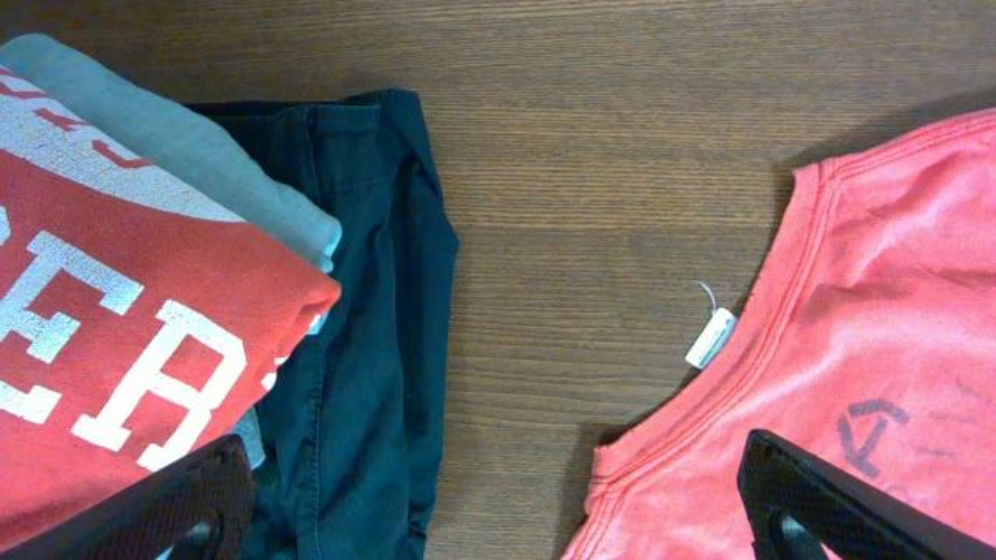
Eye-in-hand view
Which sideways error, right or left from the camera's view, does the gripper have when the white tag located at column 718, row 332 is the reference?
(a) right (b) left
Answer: b
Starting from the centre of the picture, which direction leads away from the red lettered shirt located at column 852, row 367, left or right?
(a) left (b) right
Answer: a
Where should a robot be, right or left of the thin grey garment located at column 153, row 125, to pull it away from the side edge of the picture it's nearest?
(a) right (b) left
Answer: a
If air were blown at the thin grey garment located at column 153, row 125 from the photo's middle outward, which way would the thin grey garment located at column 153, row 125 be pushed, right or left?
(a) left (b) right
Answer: a
